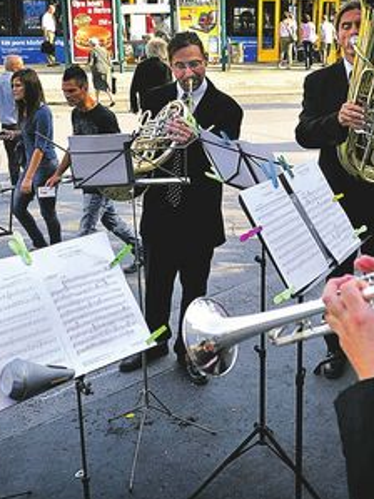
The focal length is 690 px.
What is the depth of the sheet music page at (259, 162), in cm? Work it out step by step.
Opposite edges: (238, 142), (276, 179)
Physical span ≈ 27.8 cm
Apparent span = √((276 - 238)² + (179 - 142)²) = 53 px
Depth = focal length × physical span / apparent span = 690 × 27.8 / 53 = 361.9 cm
